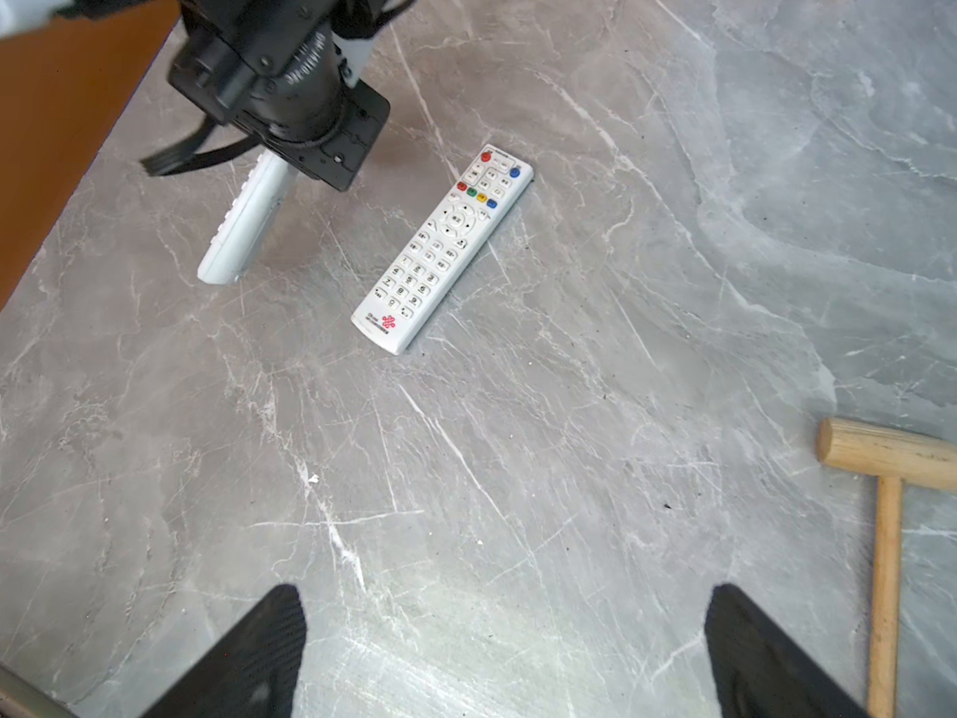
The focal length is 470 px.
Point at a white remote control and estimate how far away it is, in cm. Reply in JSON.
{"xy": [391, 314], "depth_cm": 35.6}
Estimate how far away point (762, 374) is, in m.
0.317
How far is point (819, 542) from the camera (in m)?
0.282
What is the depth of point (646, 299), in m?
0.347
